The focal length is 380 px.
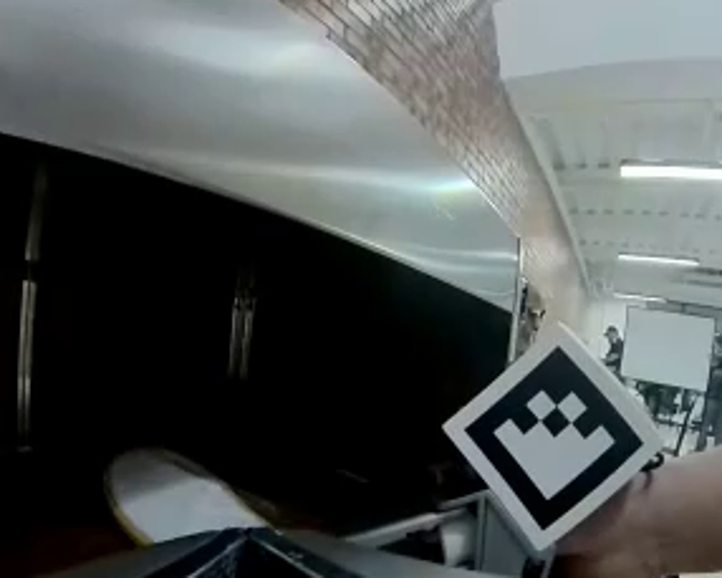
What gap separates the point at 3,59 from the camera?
5.4 cm

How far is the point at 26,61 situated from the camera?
0.191ft

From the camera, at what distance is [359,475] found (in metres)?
0.478

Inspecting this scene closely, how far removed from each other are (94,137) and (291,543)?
0.374 ft

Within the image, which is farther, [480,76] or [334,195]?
[480,76]

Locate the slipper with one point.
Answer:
(188, 498)

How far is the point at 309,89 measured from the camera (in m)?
0.136

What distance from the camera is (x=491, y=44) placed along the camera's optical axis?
2.315 m

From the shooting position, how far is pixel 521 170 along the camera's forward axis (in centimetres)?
282.2

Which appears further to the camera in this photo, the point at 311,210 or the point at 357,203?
the point at 357,203

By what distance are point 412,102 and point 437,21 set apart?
591 millimetres

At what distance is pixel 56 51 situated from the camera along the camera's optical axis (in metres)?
0.064

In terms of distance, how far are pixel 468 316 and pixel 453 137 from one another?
1484mm

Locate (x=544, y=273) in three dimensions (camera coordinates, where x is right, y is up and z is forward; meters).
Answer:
(1.645, 0.161, 3.508)

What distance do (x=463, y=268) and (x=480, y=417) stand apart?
0.134 metres

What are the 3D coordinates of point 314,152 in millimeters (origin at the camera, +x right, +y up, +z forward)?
(-15, 50, 138)

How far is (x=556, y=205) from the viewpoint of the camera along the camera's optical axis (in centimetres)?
409.6

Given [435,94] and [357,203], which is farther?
[435,94]
